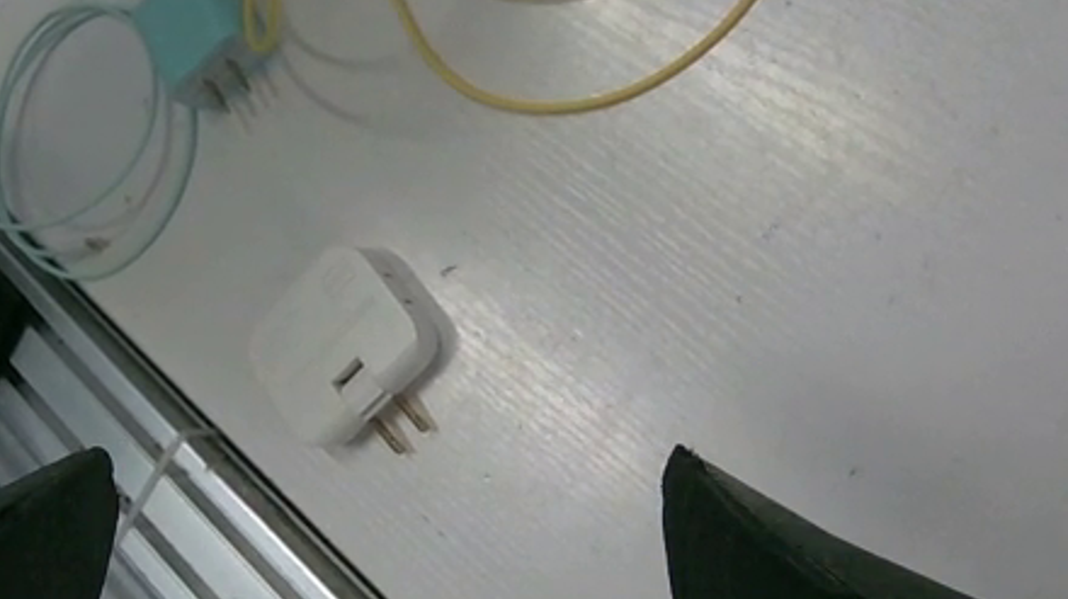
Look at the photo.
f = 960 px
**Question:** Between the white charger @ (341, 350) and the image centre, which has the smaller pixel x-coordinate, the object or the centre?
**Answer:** The object

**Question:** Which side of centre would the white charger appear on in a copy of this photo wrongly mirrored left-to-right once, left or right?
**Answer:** Right

